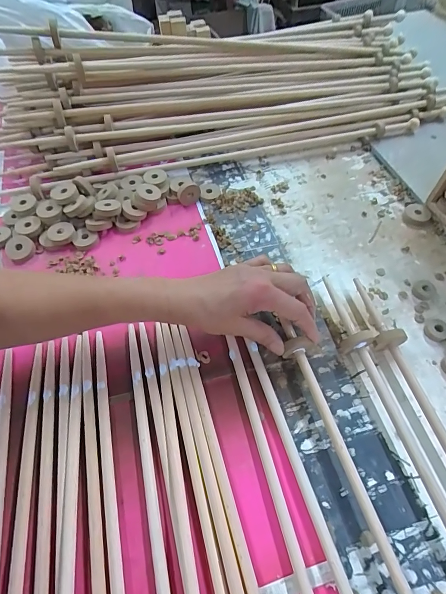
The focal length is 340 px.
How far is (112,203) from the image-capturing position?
0.47m

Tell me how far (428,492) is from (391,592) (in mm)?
87

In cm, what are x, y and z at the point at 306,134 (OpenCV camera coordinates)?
(13.8, -27.1, 56.1)

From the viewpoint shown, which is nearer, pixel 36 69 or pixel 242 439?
pixel 242 439

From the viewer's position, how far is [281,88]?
0.55 m

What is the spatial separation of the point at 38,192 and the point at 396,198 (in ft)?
1.75

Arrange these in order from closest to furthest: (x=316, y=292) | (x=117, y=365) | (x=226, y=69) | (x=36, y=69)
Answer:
(x=117, y=365) → (x=316, y=292) → (x=36, y=69) → (x=226, y=69)

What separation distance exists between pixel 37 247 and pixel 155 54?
1.160 ft

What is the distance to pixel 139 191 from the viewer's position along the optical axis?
481mm

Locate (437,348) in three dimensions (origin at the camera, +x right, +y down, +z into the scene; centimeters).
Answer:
(24.0, 5.7, 37.7)

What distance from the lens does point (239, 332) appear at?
0.34 meters

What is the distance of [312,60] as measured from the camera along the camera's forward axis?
1.859 feet

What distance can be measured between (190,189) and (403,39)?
51.5cm

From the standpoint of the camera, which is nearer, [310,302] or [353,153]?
[310,302]

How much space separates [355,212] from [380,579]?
1.380ft

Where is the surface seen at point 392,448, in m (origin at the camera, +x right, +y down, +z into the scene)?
(0.163, 0.146, 0.324)

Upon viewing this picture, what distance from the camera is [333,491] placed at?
0.31 meters

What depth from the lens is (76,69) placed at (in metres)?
0.51

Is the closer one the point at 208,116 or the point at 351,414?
the point at 351,414

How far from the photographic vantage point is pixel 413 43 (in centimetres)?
62.3

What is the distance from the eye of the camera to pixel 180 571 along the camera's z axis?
279 mm

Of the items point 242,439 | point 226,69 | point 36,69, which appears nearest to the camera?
point 242,439

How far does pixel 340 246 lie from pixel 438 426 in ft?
0.79
